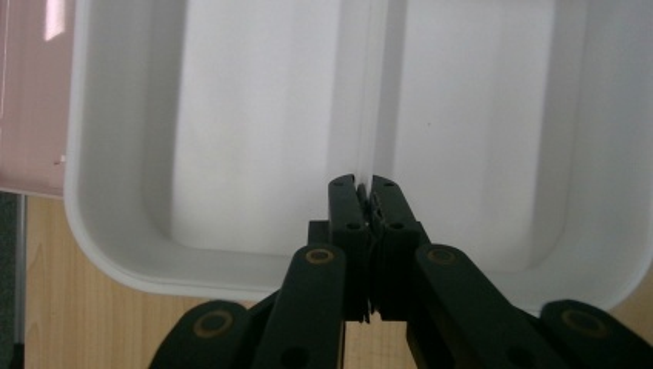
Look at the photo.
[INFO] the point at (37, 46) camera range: 10 inches
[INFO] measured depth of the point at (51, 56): 10 inches
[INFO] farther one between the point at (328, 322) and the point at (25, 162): The point at (25, 162)
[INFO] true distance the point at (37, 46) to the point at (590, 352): 13 inches
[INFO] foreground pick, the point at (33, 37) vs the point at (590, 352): The point at (590, 352)
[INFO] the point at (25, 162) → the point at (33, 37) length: 4 inches
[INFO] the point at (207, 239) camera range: 8 inches
